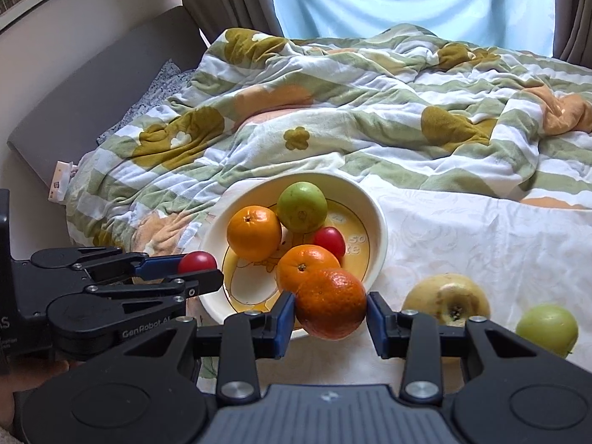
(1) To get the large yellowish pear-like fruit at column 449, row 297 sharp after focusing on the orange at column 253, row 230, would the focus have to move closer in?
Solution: Yes
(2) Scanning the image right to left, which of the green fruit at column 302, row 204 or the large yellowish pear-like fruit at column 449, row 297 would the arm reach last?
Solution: The green fruit
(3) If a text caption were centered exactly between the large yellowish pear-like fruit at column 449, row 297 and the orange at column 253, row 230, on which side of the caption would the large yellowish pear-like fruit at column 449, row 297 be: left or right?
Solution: Right
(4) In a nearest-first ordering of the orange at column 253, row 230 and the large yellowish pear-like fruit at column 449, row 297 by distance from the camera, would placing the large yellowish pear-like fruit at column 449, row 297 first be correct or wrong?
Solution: Correct
